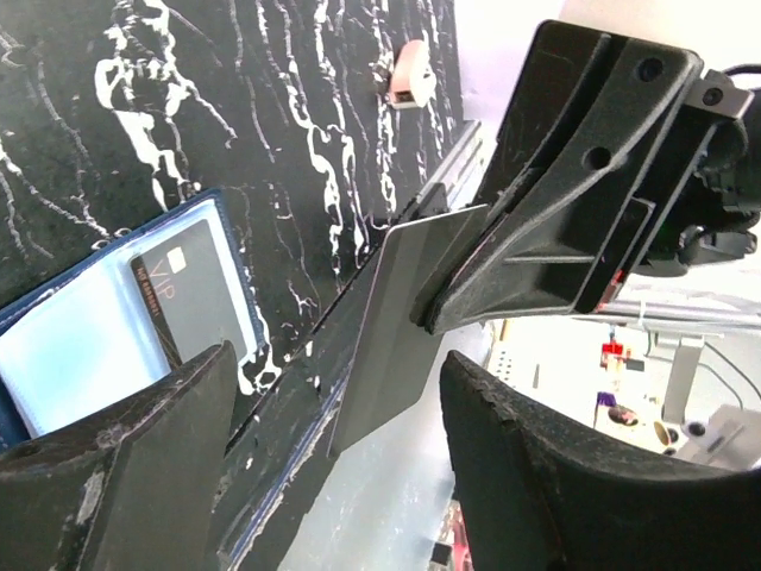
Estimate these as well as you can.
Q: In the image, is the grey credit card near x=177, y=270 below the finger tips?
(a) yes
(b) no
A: (b)
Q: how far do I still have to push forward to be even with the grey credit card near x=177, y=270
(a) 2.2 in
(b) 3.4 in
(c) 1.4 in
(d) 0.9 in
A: (b)
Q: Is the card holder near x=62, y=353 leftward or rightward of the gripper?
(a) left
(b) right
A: (a)
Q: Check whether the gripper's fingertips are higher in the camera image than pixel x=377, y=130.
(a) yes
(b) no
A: (b)
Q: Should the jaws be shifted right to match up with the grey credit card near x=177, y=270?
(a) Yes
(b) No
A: (b)
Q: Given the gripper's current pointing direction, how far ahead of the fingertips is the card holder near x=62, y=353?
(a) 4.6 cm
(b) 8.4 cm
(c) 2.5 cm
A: (c)
